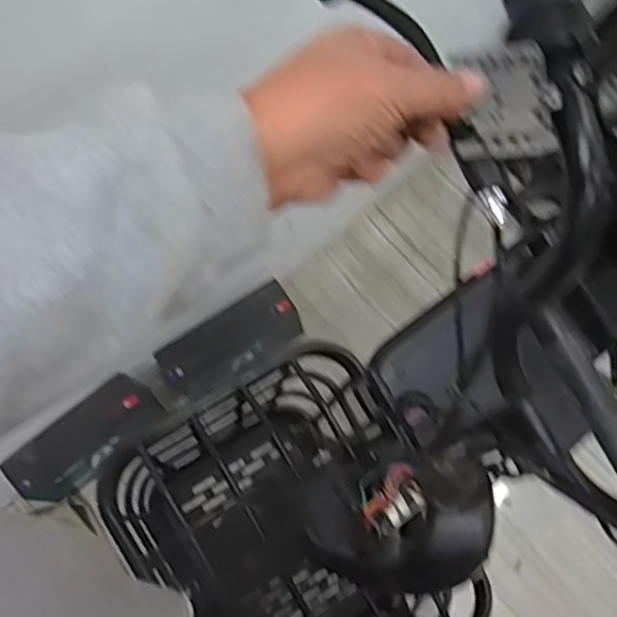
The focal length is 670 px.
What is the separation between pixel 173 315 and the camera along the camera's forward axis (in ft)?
3.85

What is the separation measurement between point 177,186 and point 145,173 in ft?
0.04

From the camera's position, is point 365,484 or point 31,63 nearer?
point 365,484

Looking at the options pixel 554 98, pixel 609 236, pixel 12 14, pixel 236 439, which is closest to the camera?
pixel 554 98

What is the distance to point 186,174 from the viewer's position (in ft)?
0.91

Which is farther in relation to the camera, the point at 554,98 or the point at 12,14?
the point at 12,14

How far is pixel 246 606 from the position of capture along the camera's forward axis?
2.395ft

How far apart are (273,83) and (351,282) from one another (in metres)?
1.11

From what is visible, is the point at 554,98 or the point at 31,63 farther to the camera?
the point at 31,63

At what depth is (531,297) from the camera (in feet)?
1.34

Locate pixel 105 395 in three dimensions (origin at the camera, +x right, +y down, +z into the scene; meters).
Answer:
(-0.345, 0.152, 1.172)

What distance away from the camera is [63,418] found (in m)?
1.17

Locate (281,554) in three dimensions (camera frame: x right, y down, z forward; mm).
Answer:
(-31, 279, 736)

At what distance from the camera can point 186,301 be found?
3.824ft

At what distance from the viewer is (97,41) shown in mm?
760

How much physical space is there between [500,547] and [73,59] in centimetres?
107.1

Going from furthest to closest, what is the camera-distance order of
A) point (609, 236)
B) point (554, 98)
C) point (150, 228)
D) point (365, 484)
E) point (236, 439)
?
point (609, 236)
point (236, 439)
point (365, 484)
point (554, 98)
point (150, 228)

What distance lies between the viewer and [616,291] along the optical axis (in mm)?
1042

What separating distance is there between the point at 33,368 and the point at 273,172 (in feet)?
0.44

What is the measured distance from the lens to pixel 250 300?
1.21 metres

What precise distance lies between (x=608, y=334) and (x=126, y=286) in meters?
0.98

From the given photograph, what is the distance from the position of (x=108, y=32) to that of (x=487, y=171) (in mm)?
551

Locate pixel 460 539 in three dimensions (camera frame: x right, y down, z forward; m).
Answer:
(0.109, 0.166, 0.459)
